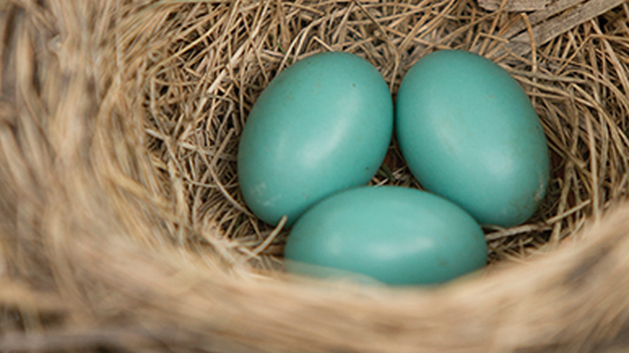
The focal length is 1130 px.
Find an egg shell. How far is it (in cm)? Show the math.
Pixel: (387, 238)
Opposite edges: (290, 236), (486, 241)
Size in the image = √((486 − 290)² + (241 − 236)²) = 196 px
Actual size ≈ 3.1 cm
Distance = focal length × actual size / size in the image = 1130 × 3.1 / 196 = 17.9 cm
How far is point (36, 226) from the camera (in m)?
0.139
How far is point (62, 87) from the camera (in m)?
0.155
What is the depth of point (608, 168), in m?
0.197
